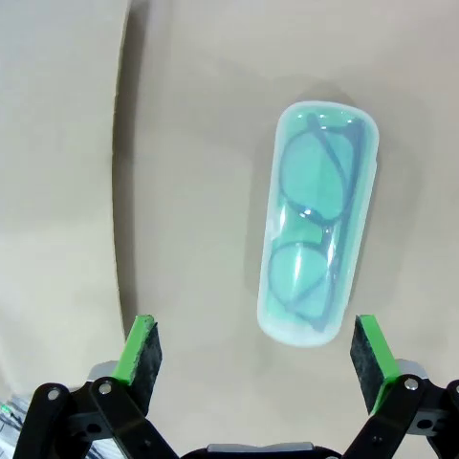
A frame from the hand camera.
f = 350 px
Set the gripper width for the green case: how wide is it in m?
0.063 m
